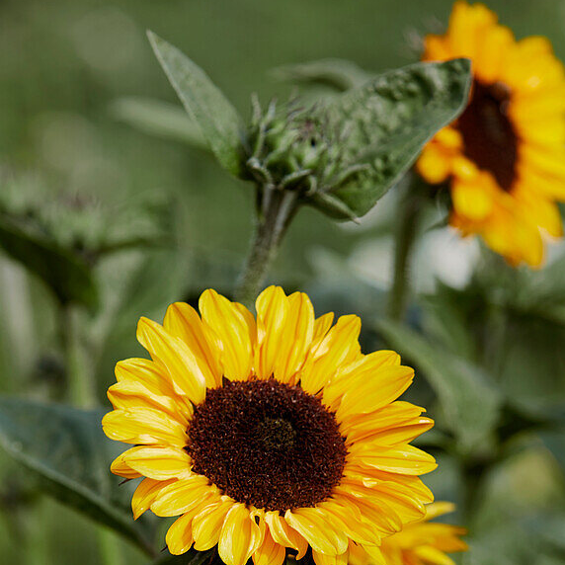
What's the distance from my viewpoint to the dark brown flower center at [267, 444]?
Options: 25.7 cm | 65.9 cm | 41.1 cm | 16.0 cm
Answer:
65.9 cm
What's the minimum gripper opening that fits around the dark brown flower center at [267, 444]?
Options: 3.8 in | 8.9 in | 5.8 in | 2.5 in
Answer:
2.5 in
